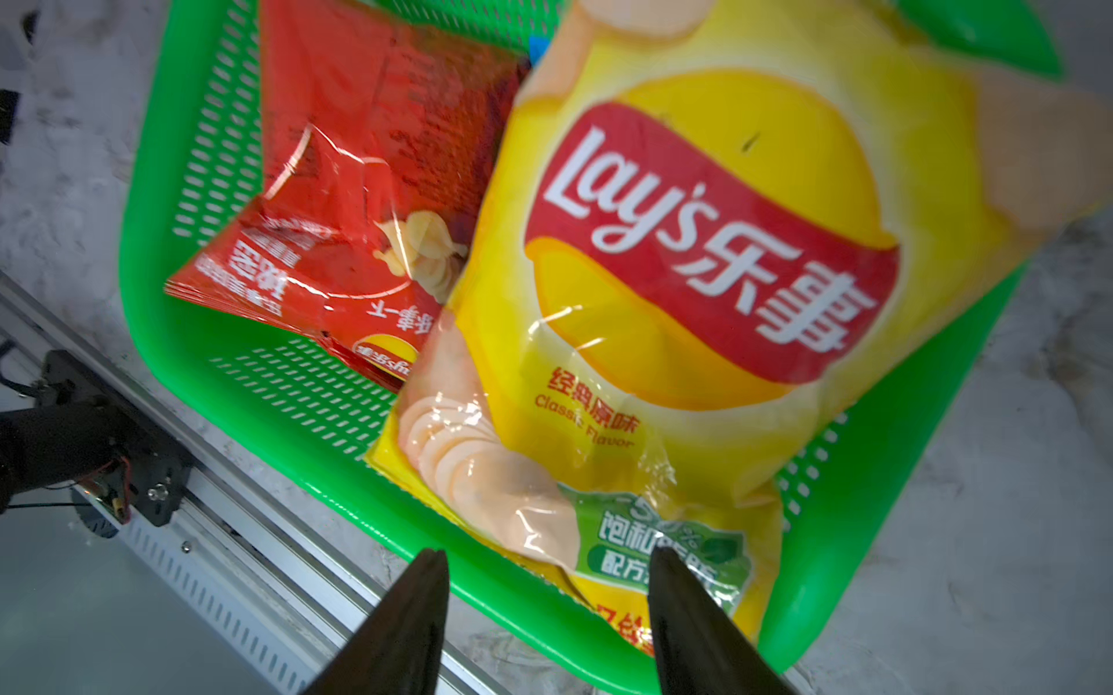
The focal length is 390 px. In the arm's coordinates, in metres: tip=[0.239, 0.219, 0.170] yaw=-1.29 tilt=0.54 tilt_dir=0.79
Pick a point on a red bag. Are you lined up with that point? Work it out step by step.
Red bag: at (338, 262)
Spot straight below the gripper: (568, 532)
Gap right in the image: about -0.140 m
Gap up in the image: about 0.091 m
Image right, in the arm's axes = (cos(yaw), sin(yaw)) = (cos(-1.29), sin(-1.29)) = (0.277, -0.961)
Image up, in the arm's axes = (-sin(yaw), cos(yaw)) = (0.961, 0.277)
Move = gap right * image right + gap up * image up = -0.140 * (0.277, -0.961) + 0.091 * (0.961, 0.277) = (0.049, 0.160) m
New position = tip + move = (0.239, 0.219) + (0.049, 0.160) = (0.288, 0.379) m
Distance to move = sqrt(0.049^2 + 0.160^2) = 0.167 m
Lined up (within 0.02 m)? 0.167 >= 0.02, so no
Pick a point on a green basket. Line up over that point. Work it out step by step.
Green basket: at (287, 401)
Spot straight below the gripper: (568, 532)
Gap right in the image: about -0.173 m
Gap up in the image: about 0.020 m
Image right, in the arm's axes = (cos(yaw), sin(yaw)) = (cos(-1.29), sin(-1.29)) = (0.277, -0.961)
Image up, in the arm's axes = (-sin(yaw), cos(yaw)) = (0.961, 0.277)
Move = gap right * image right + gap up * image up = -0.173 * (0.277, -0.961) + 0.020 * (0.961, 0.277) = (-0.029, 0.172) m
New position = tip + move = (0.239, 0.219) + (-0.029, 0.172) = (0.210, 0.391) m
Distance to move = sqrt((-0.029)^2 + 0.172^2) = 0.174 m
Lined up before moving (within 0.02 m)? 0.174 >= 0.02, so no
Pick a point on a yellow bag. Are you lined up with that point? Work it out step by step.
Yellow bag: at (751, 206)
Spot straight below the gripper: (568, 532)
Gap right in the image: about 0.045 m
Gap up in the image: about 0.080 m
Image right, in the arm's axes = (cos(yaw), sin(yaw)) = (cos(-1.29), sin(-1.29)) = (0.277, -0.961)
Image up, in the arm's axes = (-sin(yaw), cos(yaw)) = (0.961, 0.277)
Move = gap right * image right + gap up * image up = 0.045 * (0.277, -0.961) + 0.080 * (0.961, 0.277) = (0.089, -0.021) m
New position = tip + move = (0.239, 0.219) + (0.089, -0.021) = (0.328, 0.198) m
Distance to move = sqrt(0.089^2 + (-0.021)^2) = 0.091 m
Lined up (within 0.02 m)? 0.091 >= 0.02, so no
